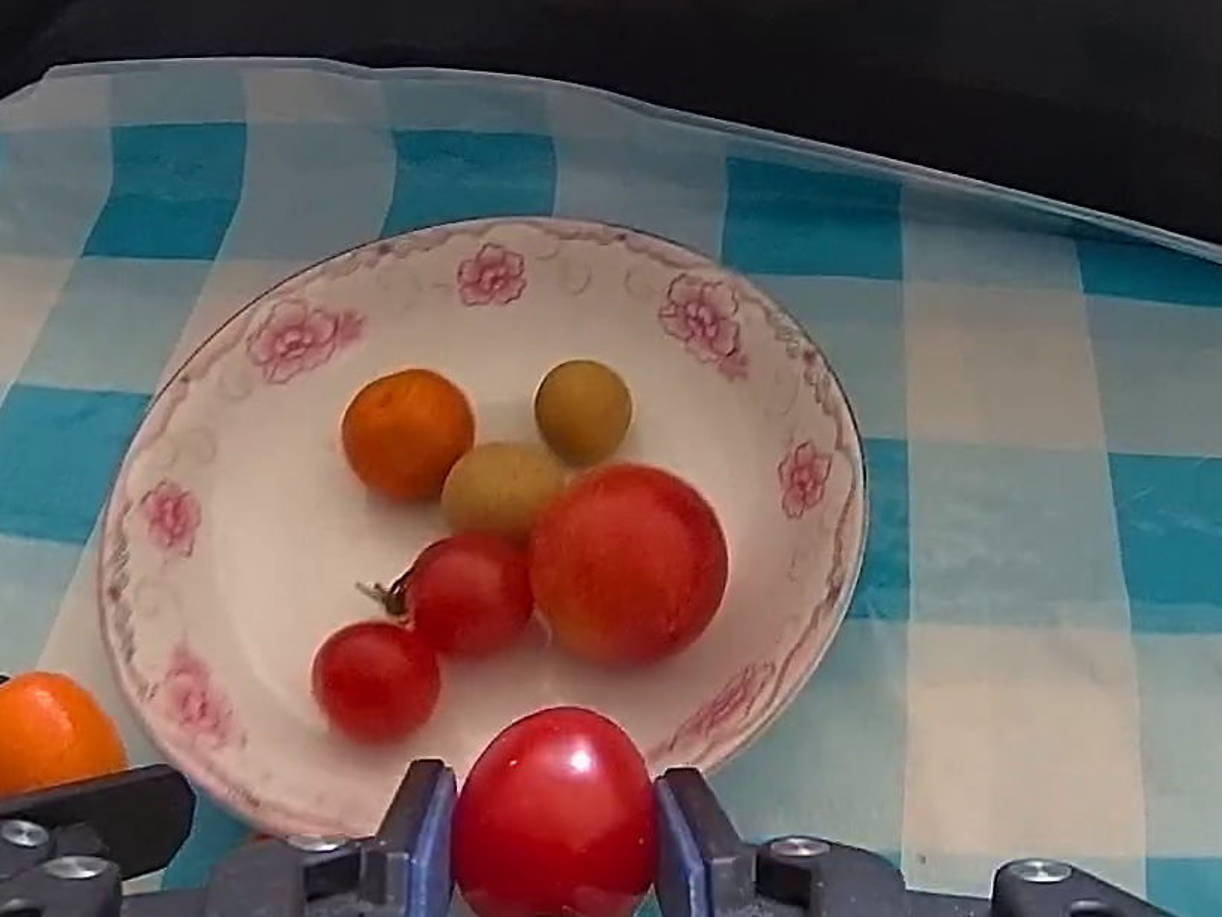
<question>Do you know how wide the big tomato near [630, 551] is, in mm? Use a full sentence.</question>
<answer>The estimated width of the big tomato near [630, 551] is 43 mm.</answer>
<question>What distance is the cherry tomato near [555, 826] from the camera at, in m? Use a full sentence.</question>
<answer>The cherry tomato near [555, 826] is at a depth of 0.131 m.</answer>
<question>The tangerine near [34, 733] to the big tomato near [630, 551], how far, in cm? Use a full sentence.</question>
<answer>The real-world distance between the tangerine near [34, 733] and the big tomato near [630, 551] is approximately 12.4 cm.</answer>
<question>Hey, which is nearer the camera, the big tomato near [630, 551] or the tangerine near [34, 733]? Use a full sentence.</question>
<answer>Out of the big tomato near [630, 551] and the tangerine near [34, 733], closest to the camera is the tangerine.</answer>
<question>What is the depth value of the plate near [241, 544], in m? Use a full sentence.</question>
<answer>From the viewpoint of this photo, the plate near [241, 544] is 0.287 m away.</answer>
